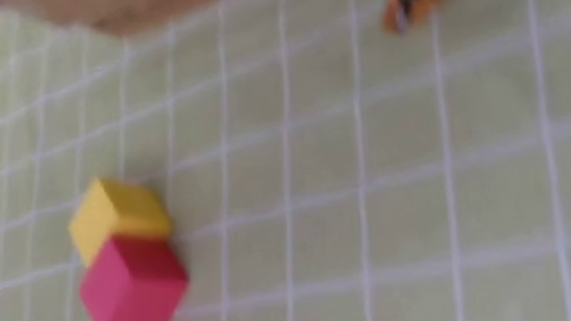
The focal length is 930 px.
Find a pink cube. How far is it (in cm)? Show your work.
Position in the image: (137, 281)
Endpoints: (82, 284), (184, 290)
Apparent size = √((184 - 82)² + (290 - 284)²) = 102 px
Actual size ≈ 5.2 cm
Depth = focal length · actual size / apparent size = 930 · 5.2 / 102 = 47.4 cm
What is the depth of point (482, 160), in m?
0.37
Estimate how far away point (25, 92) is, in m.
0.64
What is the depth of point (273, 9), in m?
0.47
